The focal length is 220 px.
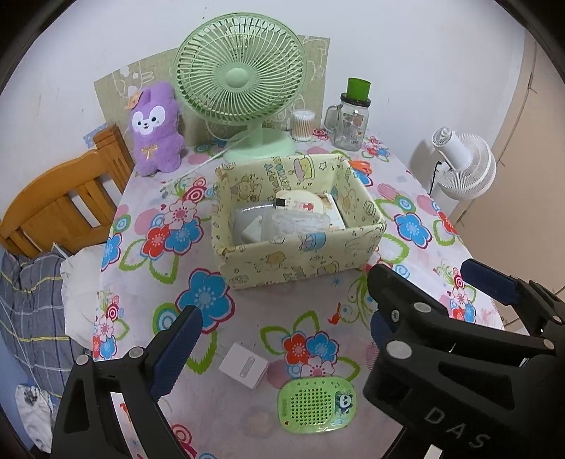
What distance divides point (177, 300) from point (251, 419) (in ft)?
0.627

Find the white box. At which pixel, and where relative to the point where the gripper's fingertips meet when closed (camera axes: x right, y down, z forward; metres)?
(244, 364), offset (-0.045, 0.097, 0.083)

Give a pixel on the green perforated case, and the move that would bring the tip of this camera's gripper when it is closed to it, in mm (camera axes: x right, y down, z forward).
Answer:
(316, 404), offset (37, 148, 72)

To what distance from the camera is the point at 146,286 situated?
287 millimetres

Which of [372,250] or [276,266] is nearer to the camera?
[276,266]

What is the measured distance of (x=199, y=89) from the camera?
0.851 feet

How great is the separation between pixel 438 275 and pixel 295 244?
10.75 inches

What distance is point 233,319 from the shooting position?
0.267 m

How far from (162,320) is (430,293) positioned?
0.411m

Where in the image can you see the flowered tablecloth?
[265, 311]

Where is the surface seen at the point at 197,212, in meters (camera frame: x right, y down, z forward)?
(-0.161, -0.063, 0.371)

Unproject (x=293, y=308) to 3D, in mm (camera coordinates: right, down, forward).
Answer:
(12, 81, 278)

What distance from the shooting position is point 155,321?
25.8cm

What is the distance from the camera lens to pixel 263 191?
1.109ft

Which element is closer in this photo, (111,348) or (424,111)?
(111,348)

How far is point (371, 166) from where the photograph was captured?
46.6 centimetres

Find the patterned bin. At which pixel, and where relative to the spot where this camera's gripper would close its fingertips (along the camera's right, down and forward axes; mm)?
(300, 261), offset (18, -18, 116)

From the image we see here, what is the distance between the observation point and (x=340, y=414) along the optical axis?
7.54 inches

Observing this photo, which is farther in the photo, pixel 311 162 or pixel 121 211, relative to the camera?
pixel 121 211

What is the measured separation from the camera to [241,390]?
21.6 centimetres

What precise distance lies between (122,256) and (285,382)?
0.344m
